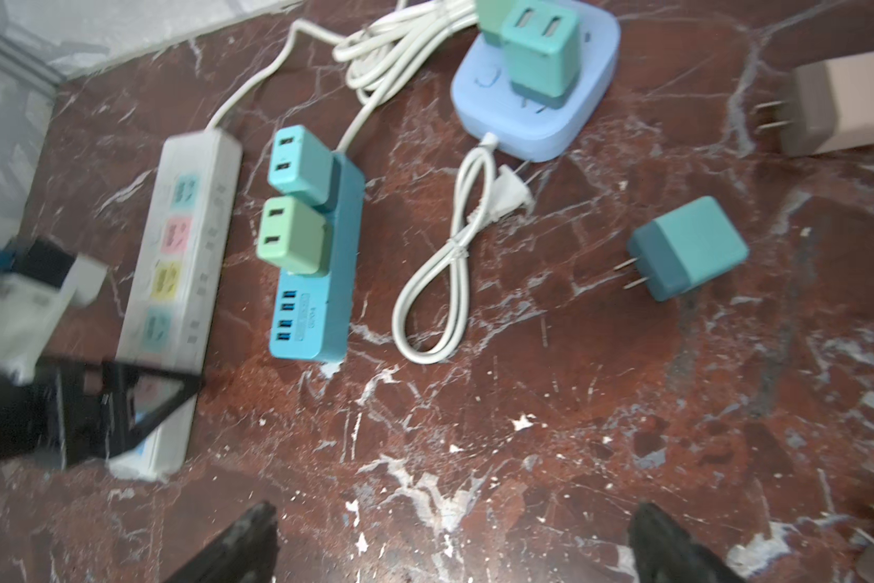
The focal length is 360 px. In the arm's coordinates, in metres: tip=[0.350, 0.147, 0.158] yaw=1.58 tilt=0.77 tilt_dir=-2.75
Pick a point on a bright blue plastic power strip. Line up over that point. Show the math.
Bright blue plastic power strip: at (313, 302)
Spot straight below the gripper: (522, 451)
Gap right in the picture ≈ -0.148 m
Gap up in the picture ≈ 0.100 m
Picture right, in the arm's axes = (cos(yaw), sin(yaw)) = (cos(1.58), sin(1.58)) = (-0.009, 1.000)
Picture up, in the arm's axes = (-sin(yaw), cos(yaw)) = (-1.000, -0.009)
Move = gap right * picture right + gap up * picture up = -0.148 * (-0.009, 1.000) + 0.100 * (-1.000, -0.009) = (-0.099, -0.149) m
Goal = tip + move = (0.350, 0.147) + (-0.099, -0.149) = (0.251, -0.002) m
Length of the move = sqrt((-0.099)^2 + (-0.149)^2) = 0.179 m
Lined up to begin with (within 0.02 m)? 0.179 >= 0.02, so no
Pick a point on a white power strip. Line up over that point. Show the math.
White power strip: at (170, 304)
Spot straight below the gripper: (522, 451)
Gap right in the picture ≈ -0.308 m
Gap up in the picture ≈ 0.113 m
Picture right, in the arm's axes = (cos(yaw), sin(yaw)) = (cos(1.58), sin(1.58)) = (-0.009, 1.000)
Picture up, in the arm's axes = (-sin(yaw), cos(yaw)) = (-1.000, -0.009)
Move = gap right * picture right + gap up * picture up = -0.308 * (-0.009, 1.000) + 0.113 * (-1.000, -0.009) = (-0.110, -0.309) m
Goal = tip + move = (0.350, 0.147) + (-0.110, -0.309) = (0.240, -0.162) m
Length of the move = sqrt((-0.110)^2 + (-0.309)^2) = 0.328 m
Lined up to begin with (within 0.02 m)? 0.328 >= 0.02, so no
